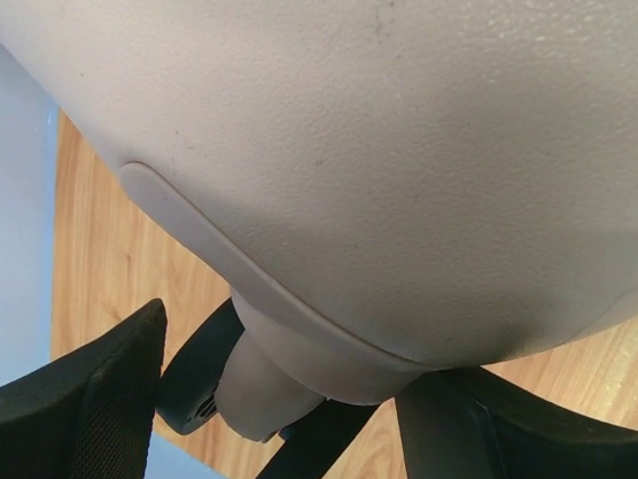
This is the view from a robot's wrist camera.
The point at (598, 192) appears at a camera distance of 2.5 inches.
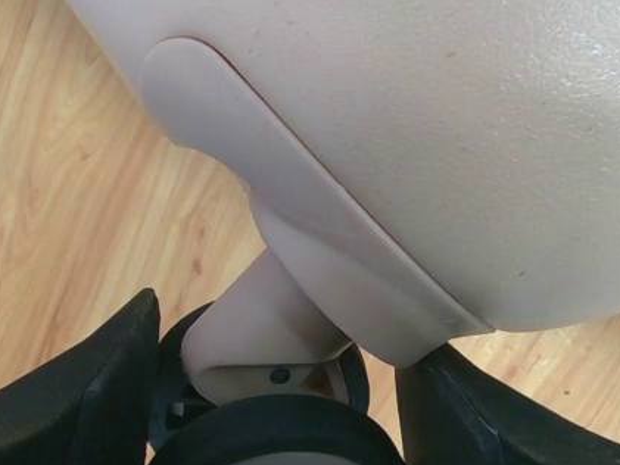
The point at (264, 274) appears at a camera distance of 4.8 inches.
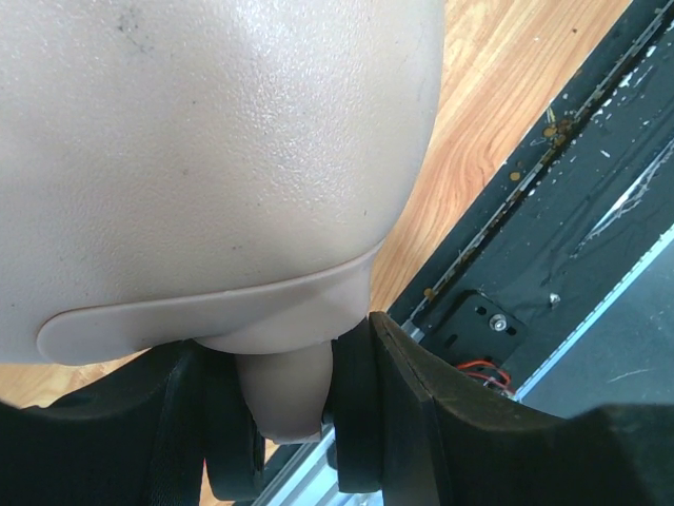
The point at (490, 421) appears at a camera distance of 2.5 inches.
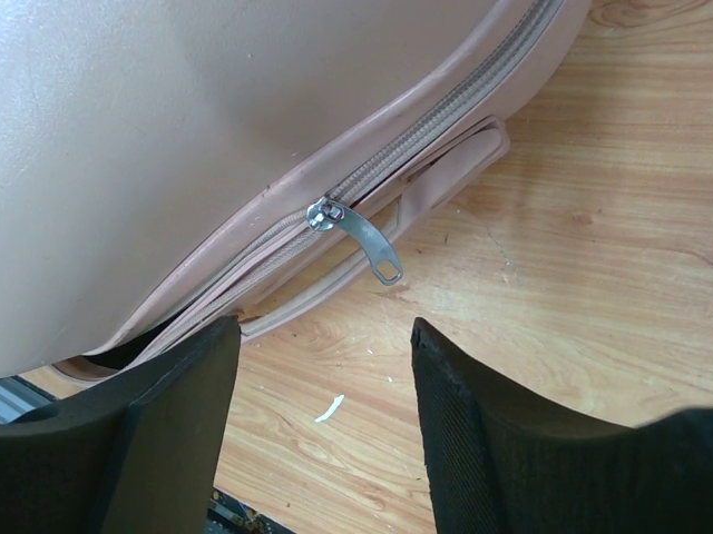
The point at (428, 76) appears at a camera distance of 5.3 inches.
